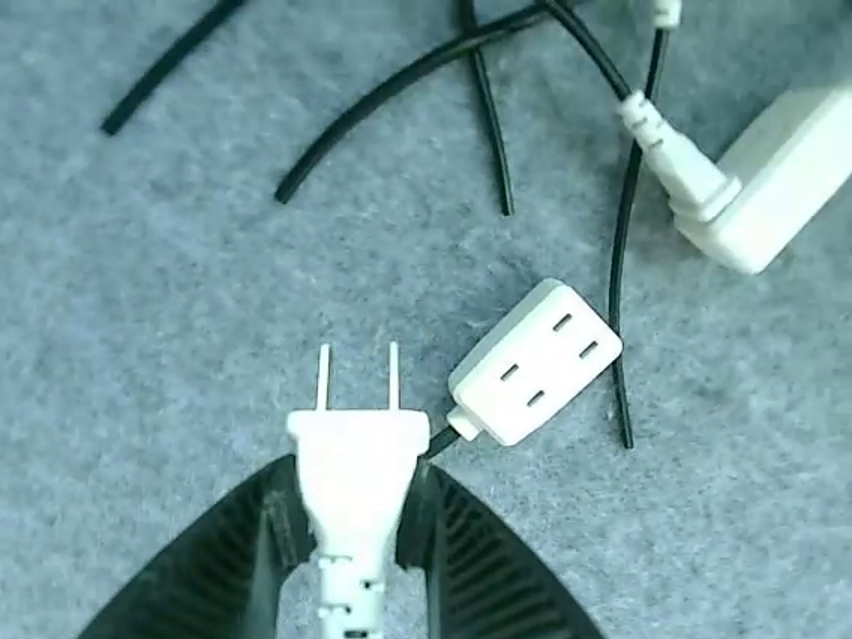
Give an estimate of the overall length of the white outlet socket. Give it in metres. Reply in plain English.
At full length, the white outlet socket measures close to 0.055 m.
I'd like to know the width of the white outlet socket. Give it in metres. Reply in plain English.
The span of the white outlet socket from edge to edge is 0.031 m.
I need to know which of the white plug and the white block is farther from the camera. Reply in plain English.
Comparing the white plug with the white block, the object at greater depth is the white block.
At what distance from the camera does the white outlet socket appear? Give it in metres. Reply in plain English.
The distance between the lens and the white outlet socket is 0.197 m.
